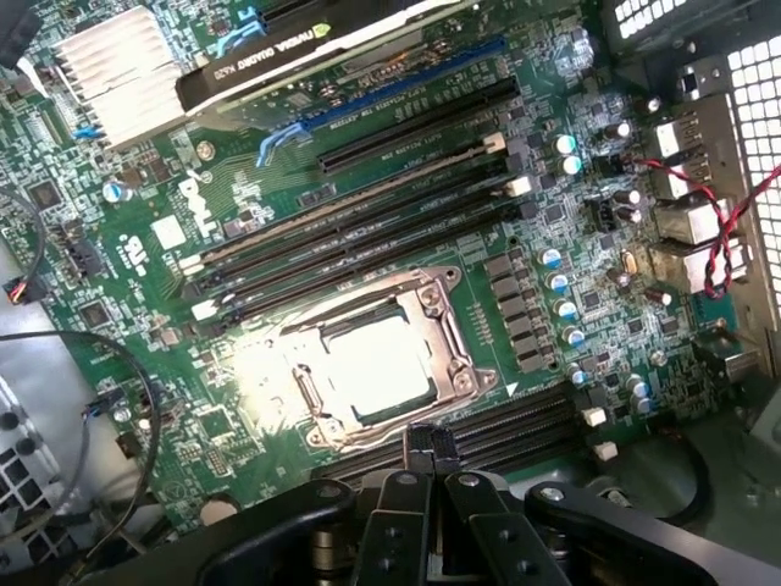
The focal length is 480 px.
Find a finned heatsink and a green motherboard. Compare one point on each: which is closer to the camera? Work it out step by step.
Finned heatsink: pixel (116, 73), depth ≈ 19.5 cm
Green motherboard: pixel (159, 232), depth ≈ 22.2 cm
Compare the depths: 19.5 < 22.2
Closer to the camera: finned heatsink
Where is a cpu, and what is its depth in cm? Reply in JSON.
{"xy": [378, 364], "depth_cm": 22.9}
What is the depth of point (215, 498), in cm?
25.5
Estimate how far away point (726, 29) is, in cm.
16.1
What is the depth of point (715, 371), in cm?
22.5
